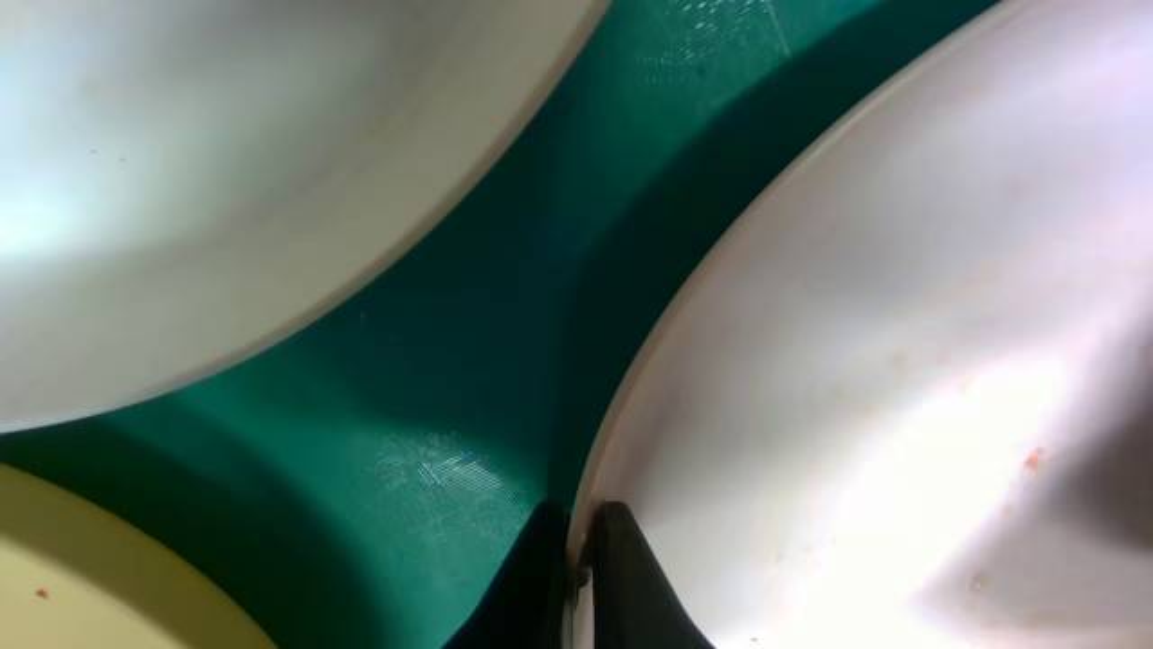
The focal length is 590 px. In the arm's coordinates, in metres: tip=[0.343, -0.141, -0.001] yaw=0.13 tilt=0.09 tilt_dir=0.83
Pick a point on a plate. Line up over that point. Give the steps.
Plate: pixel (865, 361)
Going straight down, the gripper lands at: (572, 512)
Offset right in the image ≈ 0.045 m
Offset up in the image ≈ 0.028 m
Image right, in the arm's axes = (cos(yaw), sin(yaw)) = (cos(0.13), sin(0.13)) = (0.992, 0.130)
Image up, in the arm's axes = (-sin(yaw), cos(yaw)) = (-0.130, 0.992)
Move = offset right × image right + offset up × image up = 0.045 × (0.992, 0.130) + 0.028 × (-0.130, 0.992) = (0.041, 0.034) m
Target = tip + move = (0.343, -0.141) + (0.041, 0.034) = (0.384, -0.107) m
Length of the move = √(0.041² + 0.034²) = 0.053 m
Lined up to begin with (within 0.02 m)? 0.053 ≥ 0.02, so no
